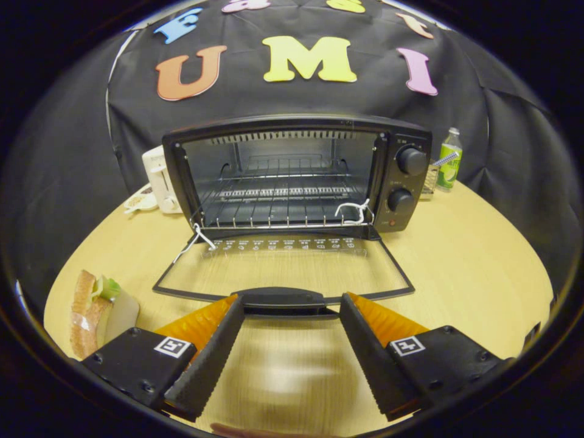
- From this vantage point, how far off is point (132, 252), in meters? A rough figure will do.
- 0.24m
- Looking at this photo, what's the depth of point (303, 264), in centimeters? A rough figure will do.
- 23cm
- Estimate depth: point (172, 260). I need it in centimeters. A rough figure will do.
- 24cm
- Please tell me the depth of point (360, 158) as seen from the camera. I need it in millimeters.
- 245mm
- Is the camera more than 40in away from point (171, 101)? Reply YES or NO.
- NO
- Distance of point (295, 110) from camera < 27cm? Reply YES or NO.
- NO
